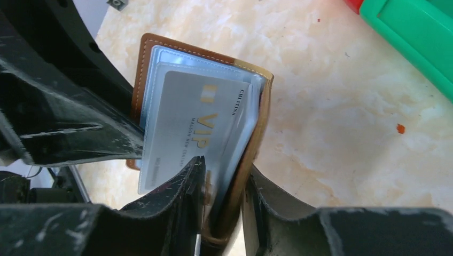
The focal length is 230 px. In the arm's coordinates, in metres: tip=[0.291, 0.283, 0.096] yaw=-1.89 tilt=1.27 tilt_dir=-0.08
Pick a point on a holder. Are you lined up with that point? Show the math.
Holder: at (260, 117)
Where the gripper would land, going straight down: (220, 161)
Error right in the image: about 0.041 m
Error up in the image: about 0.015 m
Image right, in the arm's axes = (cos(yaw), sin(yaw)) = (cos(-1.89), sin(-1.89)) = (-0.314, -0.949)
Image up, in the arm's axes = (-sin(yaw), cos(yaw)) = (0.949, -0.314)
Move = error right * image right + error up * image up = 0.041 * (-0.314, -0.949) + 0.015 * (0.949, -0.314) = (0.001, -0.044) m
Target = tip + move = (0.291, 0.283) + (0.001, -0.044) = (0.292, 0.239) m
Distance to move = sqrt(0.001^2 + (-0.044)^2) = 0.044 m
Lined up (within 0.02 m)? 0.044 >= 0.02, so no
